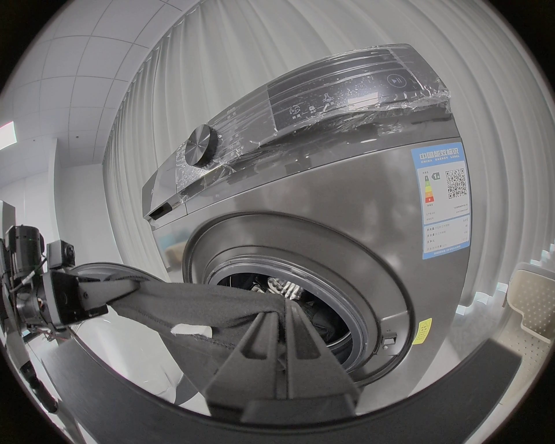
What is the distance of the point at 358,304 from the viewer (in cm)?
16.5

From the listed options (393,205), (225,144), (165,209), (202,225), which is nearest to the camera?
(393,205)

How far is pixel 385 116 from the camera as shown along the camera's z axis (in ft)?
0.326

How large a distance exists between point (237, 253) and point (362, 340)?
0.234 metres

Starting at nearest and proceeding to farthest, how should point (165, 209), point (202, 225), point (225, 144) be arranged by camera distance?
point (225, 144), point (202, 225), point (165, 209)

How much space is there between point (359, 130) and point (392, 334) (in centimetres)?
26.2

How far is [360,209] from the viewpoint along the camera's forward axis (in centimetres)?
13.3

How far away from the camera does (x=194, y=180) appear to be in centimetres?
19.6

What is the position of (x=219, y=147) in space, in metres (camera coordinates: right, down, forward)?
(-0.075, -0.095, 0.172)

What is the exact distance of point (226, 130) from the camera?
0.167 metres

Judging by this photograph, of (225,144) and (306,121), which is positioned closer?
(306,121)

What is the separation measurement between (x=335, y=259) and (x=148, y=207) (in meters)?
0.401

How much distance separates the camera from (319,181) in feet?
0.463

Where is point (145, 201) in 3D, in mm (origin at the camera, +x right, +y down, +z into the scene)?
(-331, -52, 296)

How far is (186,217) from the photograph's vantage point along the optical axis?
0.772 ft

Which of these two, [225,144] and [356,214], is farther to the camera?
[225,144]

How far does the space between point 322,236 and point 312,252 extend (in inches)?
1.01

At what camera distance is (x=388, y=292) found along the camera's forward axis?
0.143 metres

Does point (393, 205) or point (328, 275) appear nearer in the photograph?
point (393, 205)

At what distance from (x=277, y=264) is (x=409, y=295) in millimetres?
171

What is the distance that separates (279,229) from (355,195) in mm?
93

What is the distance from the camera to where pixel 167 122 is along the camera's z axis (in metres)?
0.755

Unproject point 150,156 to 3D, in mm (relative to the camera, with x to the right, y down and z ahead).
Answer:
(-1006, -517, 897)
